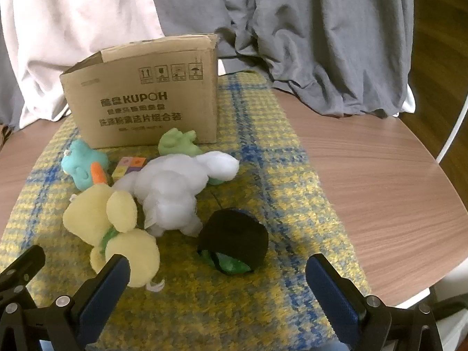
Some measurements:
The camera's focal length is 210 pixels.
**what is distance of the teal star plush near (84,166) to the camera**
Roughly 23.2 centimeters.

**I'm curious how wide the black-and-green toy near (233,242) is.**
I'd estimate 6.0 centimeters.

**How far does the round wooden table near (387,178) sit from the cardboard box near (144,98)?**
Just about 40.5 centimeters.

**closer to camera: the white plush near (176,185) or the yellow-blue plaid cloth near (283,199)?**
The closer one is the white plush.

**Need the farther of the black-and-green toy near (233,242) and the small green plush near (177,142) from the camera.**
The small green plush.

